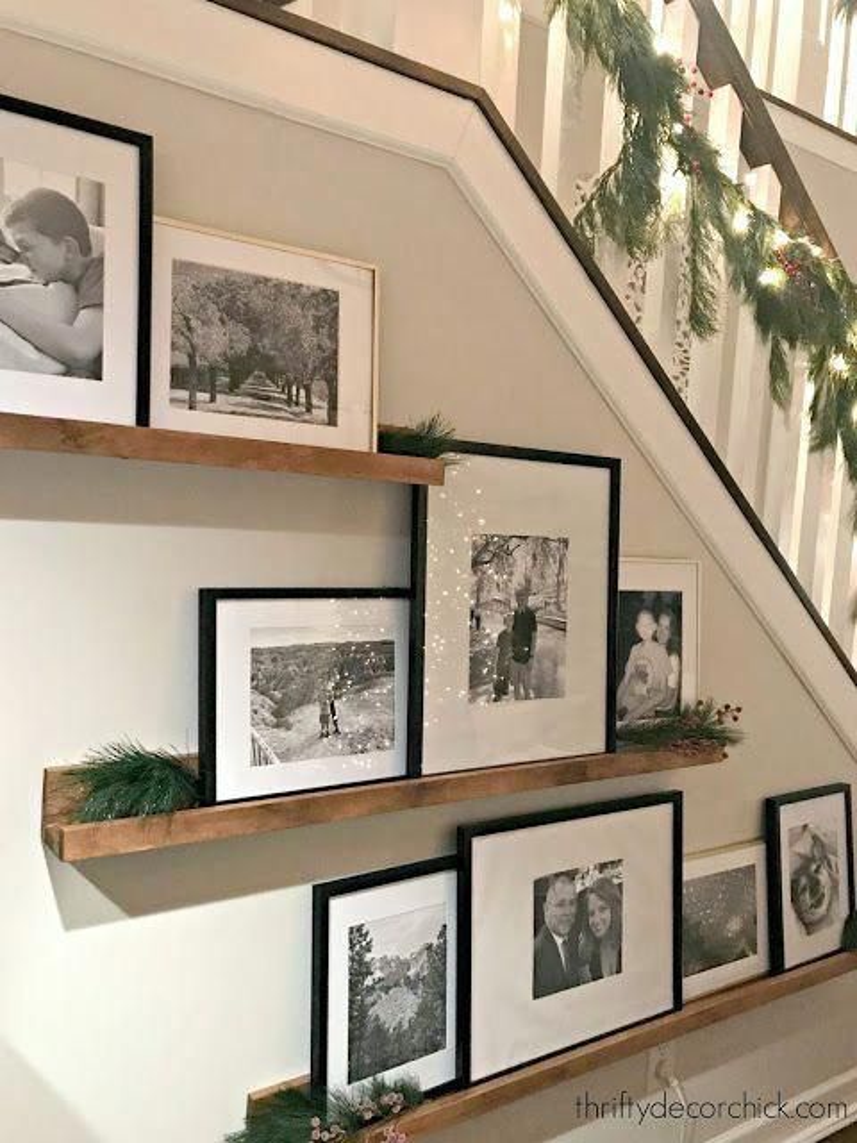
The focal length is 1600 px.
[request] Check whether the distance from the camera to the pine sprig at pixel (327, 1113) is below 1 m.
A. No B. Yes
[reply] A. No
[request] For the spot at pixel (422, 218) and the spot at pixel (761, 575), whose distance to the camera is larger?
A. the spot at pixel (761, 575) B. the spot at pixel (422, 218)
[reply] A. the spot at pixel (761, 575)
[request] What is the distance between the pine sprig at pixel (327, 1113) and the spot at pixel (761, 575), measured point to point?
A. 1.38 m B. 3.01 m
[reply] A. 1.38 m
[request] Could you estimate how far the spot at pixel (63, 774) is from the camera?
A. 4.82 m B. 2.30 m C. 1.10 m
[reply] B. 2.30 m
